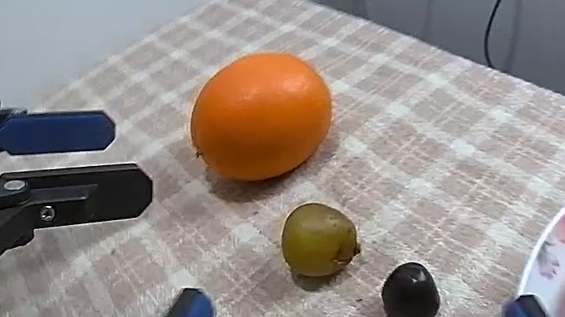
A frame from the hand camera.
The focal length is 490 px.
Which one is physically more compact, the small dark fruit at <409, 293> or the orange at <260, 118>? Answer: The small dark fruit
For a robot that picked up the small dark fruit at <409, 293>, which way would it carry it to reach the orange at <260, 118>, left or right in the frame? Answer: Left
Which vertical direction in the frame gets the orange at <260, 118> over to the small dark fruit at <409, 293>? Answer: Down
